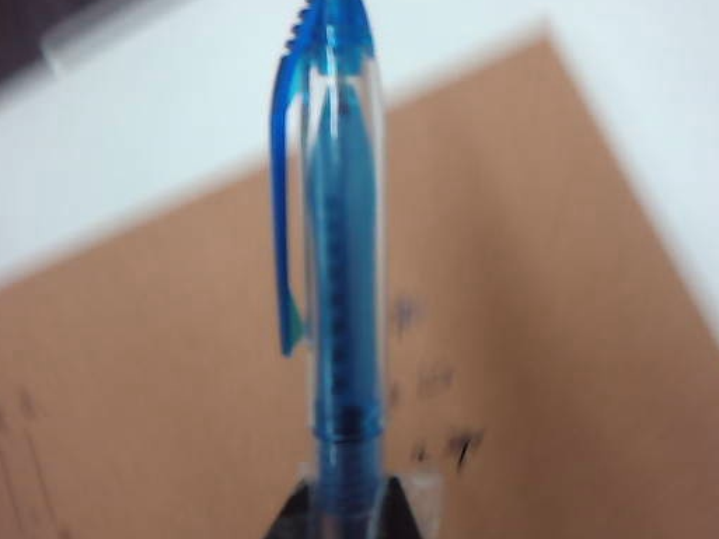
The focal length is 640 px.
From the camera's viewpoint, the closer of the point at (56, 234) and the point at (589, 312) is the point at (589, 312).
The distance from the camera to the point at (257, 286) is 8 in.
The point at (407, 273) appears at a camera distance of 8 in.
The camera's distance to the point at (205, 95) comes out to 9 in.
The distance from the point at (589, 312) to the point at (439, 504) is 3 in.
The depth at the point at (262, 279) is 8 in.
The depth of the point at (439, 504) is 7 in.
